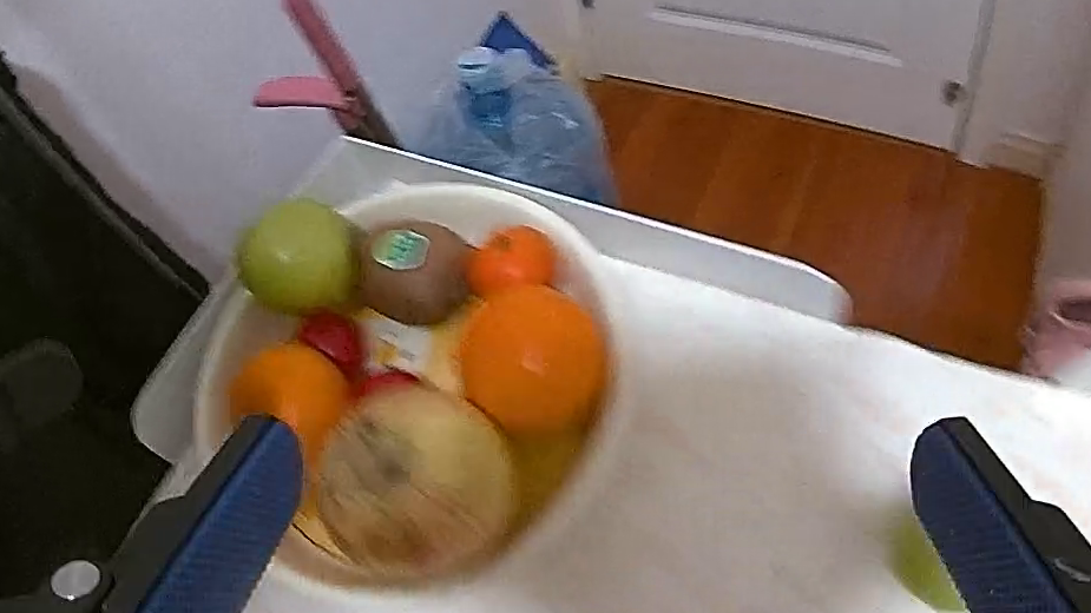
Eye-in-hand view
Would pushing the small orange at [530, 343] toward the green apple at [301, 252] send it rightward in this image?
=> No
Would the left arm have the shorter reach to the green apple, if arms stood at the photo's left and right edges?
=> Yes
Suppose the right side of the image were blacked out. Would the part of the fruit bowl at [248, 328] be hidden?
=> No
